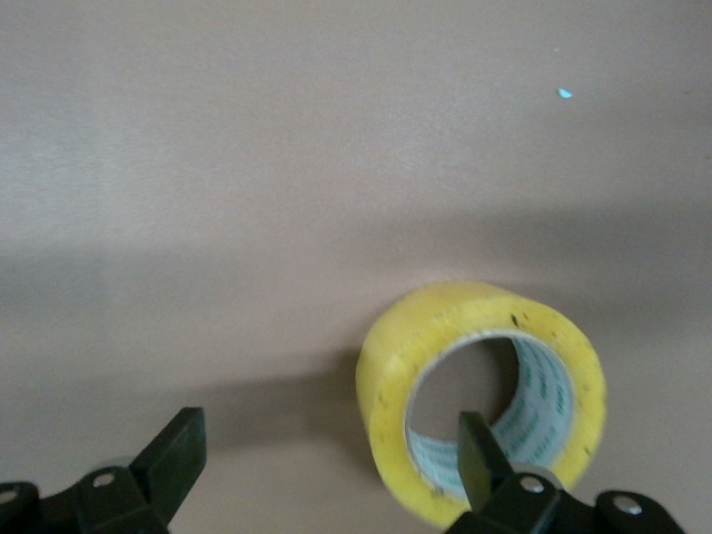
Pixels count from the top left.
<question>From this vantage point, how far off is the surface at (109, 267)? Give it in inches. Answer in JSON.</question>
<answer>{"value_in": 8.0}</answer>
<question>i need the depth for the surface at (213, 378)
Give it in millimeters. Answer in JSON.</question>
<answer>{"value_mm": 218}</answer>
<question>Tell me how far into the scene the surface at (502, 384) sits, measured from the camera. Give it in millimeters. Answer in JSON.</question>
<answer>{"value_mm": 235}</answer>
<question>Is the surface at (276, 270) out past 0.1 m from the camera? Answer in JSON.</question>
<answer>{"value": true}</answer>
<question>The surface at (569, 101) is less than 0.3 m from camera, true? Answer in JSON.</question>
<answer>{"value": true}</answer>
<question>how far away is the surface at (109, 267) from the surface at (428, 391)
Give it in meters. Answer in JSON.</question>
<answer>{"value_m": 0.172}</answer>
